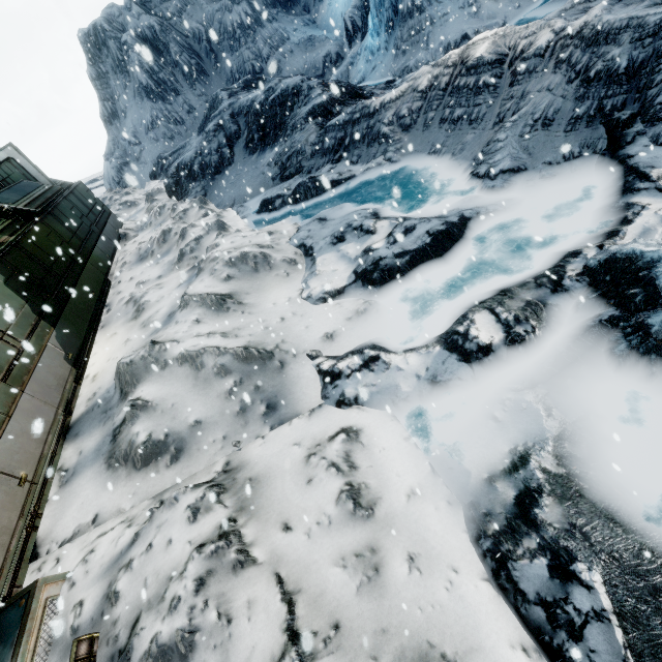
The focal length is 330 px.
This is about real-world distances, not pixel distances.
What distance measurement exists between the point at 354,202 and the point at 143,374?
7.76 metres

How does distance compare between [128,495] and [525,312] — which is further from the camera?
[128,495]

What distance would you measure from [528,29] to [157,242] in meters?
13.6

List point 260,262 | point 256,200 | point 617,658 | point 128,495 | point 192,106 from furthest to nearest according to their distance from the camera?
point 192,106 > point 256,200 > point 260,262 > point 128,495 > point 617,658

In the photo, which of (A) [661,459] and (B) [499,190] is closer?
(A) [661,459]

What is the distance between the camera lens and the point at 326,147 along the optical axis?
510 inches

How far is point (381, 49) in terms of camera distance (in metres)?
18.8

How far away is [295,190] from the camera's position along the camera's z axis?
1194 cm

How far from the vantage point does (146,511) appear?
4.91m

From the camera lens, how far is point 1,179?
13648mm

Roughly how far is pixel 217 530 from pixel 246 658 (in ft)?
3.91

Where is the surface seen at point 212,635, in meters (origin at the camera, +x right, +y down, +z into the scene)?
(-1.10, 2.83, 3.08)

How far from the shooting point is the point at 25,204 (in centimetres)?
1027

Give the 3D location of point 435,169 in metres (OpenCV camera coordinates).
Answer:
(2.97, -4.58, 9.38)

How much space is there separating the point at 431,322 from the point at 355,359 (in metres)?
1.62

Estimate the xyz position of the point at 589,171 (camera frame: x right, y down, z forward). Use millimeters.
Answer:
(5086, -3150, 6523)

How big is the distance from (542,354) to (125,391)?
7.40 metres

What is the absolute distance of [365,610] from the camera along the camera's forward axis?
3152 mm

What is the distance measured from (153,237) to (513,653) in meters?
15.5

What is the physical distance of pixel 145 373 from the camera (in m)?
6.57

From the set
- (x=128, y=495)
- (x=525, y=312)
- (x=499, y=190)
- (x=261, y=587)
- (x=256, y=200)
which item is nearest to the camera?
(x=261, y=587)

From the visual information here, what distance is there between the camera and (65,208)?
13.1 meters

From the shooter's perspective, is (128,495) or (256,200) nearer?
(128,495)
